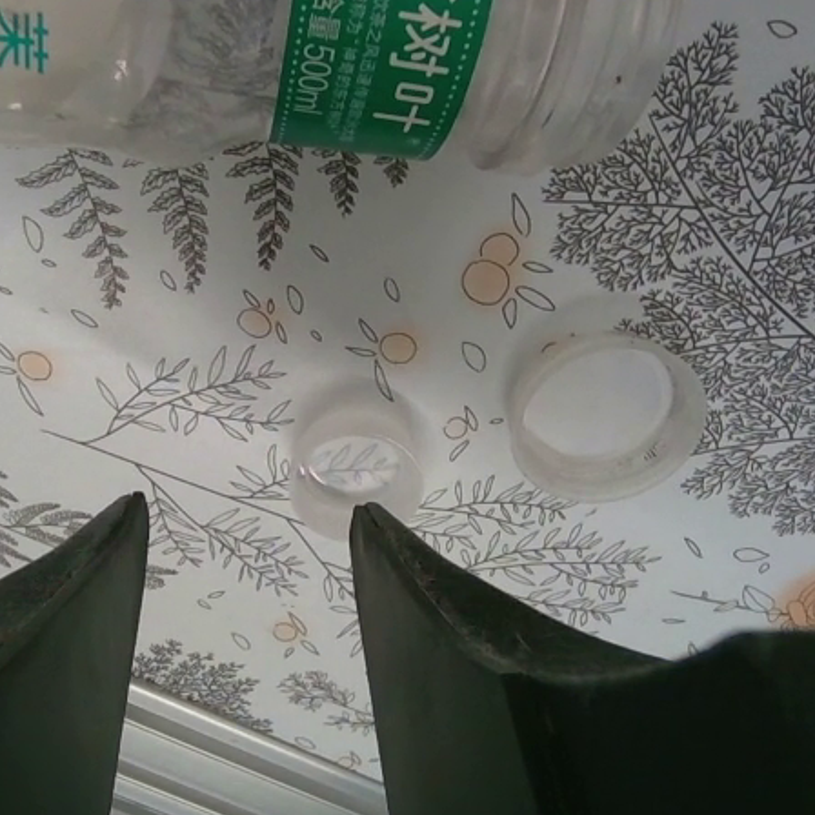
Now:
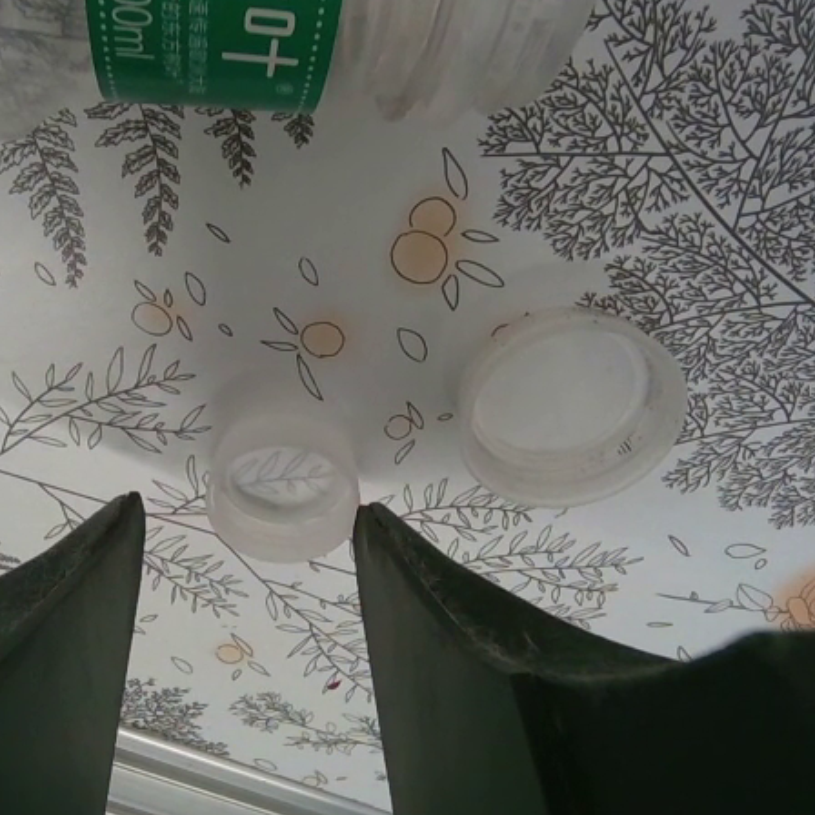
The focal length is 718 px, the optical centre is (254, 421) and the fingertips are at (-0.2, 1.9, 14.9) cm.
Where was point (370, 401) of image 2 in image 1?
[433, 403]
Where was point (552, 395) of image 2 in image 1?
[591, 405]
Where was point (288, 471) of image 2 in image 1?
[356, 463]
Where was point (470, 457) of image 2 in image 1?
[516, 457]
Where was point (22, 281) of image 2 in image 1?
[148, 285]
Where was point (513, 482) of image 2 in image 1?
[552, 482]
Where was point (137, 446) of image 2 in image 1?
[227, 434]
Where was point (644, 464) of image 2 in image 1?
[666, 471]
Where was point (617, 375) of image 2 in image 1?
[646, 391]
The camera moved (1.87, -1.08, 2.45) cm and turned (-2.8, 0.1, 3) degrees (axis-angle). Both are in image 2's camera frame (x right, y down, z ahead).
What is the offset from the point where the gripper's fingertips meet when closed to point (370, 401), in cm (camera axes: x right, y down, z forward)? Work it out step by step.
Match in image 1: (433, 403)
Lens distortion: small
Corrected for the turn = (433, 403) rotated by (2.8, -0.1, -3) degrees = (430, 359)
Disparity in x = 430 - 370 = 60 px
Pixels from centre = 430 - 254 = 176 px
Depth = (focal length × move right - pixels from centre × move ahead) / disparity = (718 × 1.87 - 176 × 2.45) / 60 = (1342.66 - 431.2) / 60 = 911.46 / 60 = 15.2 cm
Right of the camera = (x - centre x) × depth / focal length = (370 - 254) × 15.2 / 718 = 2.5 cm
Down from the camera = (y - centre y) × depth / focal length = (401 - 421) × 15.2 / 718 = -0.4 cm
Offset = (right, down, depth) - fingertips = (2.5, -0.4, 15.2) - (-0.2, 1.9, 14.9) = (2.7, -2.3, 0.3) cm
Between the fingers? no
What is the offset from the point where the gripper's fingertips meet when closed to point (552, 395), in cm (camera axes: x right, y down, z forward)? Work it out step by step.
Match in image 1: (591, 405)
Lens distortion: small
Corrected for the turn = (591, 405) rotated by (2.8, -0.1, -3) degrees = (588, 352)
Disparity in y = 352 - 395 = -43 px
Pixels from centre = 352 - 421 = -69 px
Depth = (focal length × move down - pixels from centre × move ahead) / disparity = (718 × (-1.08) - (-69) × 2.45) / (-43) = (-775.44 - (-169.05)) / (-43) = -606.39 / (-43) = 14.1 cm
Right of the camera = (x - centre x) × depth / focal length = (552 - 254) × 14.1 / 718 = 5.9 cm
Down from the camera = (y - centre y) × depth / focal length = (395 - 421) × 14.1 / 718 = -0.5 cm
Offset = (right, down, depth) - fingertips = (5.9, -0.5, 14.1) - (-0.2, 1.9, 14.9) = (6.1, -2.4, -0.8) cm
Between the fingers? no
